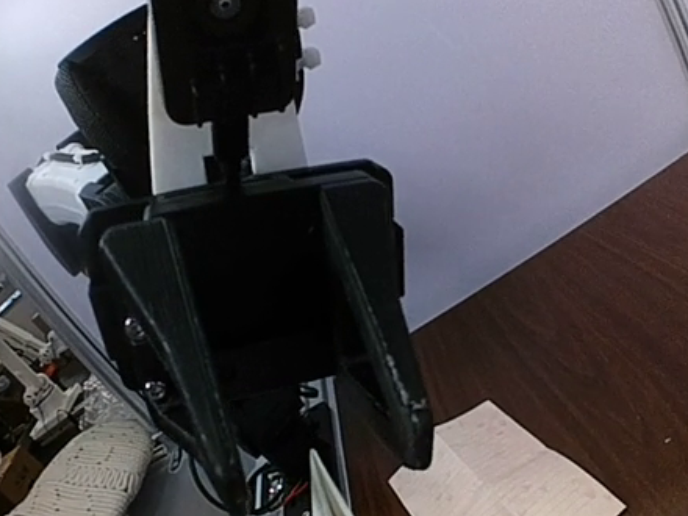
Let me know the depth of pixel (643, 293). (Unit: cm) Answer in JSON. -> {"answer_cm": 50.5}
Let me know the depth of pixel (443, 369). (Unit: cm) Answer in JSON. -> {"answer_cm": 60.8}
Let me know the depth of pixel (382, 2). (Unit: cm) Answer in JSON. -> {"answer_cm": 61.6}
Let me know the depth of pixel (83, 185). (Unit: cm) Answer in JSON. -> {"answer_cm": 31.8}
